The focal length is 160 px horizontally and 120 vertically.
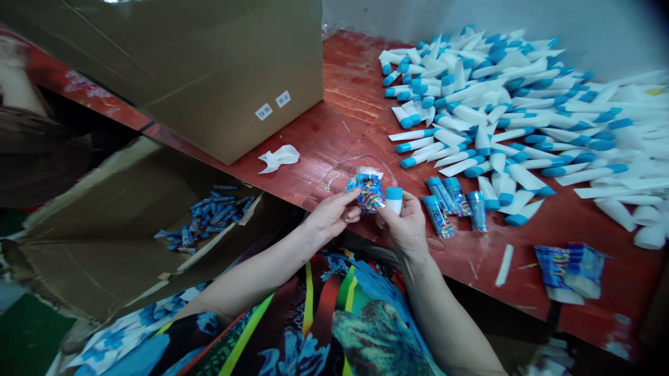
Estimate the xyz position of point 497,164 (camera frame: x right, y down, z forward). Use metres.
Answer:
(0.385, -0.071, 0.369)

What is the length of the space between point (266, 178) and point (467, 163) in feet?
1.606

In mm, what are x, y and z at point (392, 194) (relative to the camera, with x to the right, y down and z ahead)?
(111, 16, 279)

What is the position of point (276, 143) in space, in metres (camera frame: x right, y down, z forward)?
(-0.137, -0.158, 0.442)

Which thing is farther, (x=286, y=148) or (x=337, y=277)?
(x=286, y=148)

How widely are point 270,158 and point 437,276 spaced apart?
420mm

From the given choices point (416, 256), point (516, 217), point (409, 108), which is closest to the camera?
point (416, 256)

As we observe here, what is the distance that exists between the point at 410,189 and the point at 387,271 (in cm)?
26.2

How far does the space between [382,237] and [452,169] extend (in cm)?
28.0

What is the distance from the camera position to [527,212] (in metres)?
0.346

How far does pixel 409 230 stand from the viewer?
25.3 cm

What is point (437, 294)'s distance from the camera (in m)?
0.241

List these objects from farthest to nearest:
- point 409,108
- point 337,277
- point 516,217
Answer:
1. point 409,108
2. point 516,217
3. point 337,277

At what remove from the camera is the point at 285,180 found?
401 mm

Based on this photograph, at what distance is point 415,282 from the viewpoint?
0.841 ft

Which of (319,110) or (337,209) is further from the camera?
(319,110)

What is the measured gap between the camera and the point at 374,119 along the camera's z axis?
1.554 ft

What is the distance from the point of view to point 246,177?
0.407 m

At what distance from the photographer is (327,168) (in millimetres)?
410

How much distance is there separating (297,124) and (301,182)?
235 mm

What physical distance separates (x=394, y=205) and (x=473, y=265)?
0.811ft

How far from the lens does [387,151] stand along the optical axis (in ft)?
1.404

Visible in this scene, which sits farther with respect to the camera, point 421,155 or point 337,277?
point 421,155
